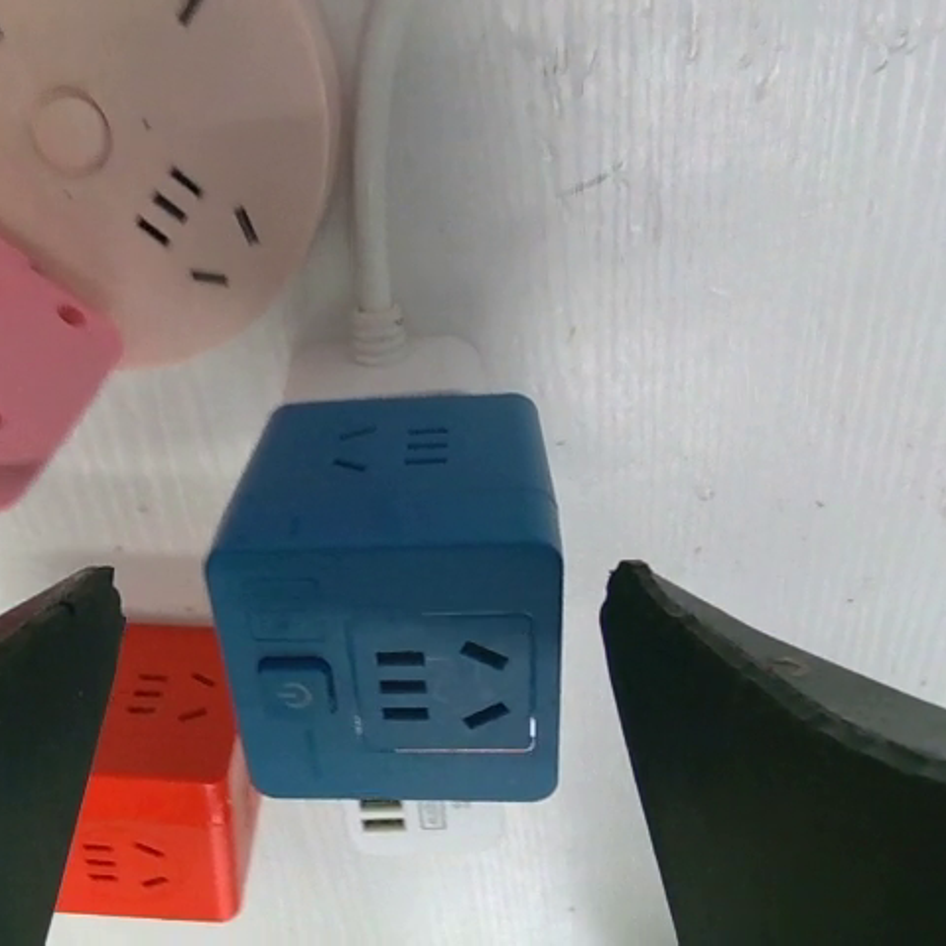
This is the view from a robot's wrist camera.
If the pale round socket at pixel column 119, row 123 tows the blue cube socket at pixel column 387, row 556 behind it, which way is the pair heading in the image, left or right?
left
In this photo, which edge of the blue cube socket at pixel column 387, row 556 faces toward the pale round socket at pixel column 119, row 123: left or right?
left
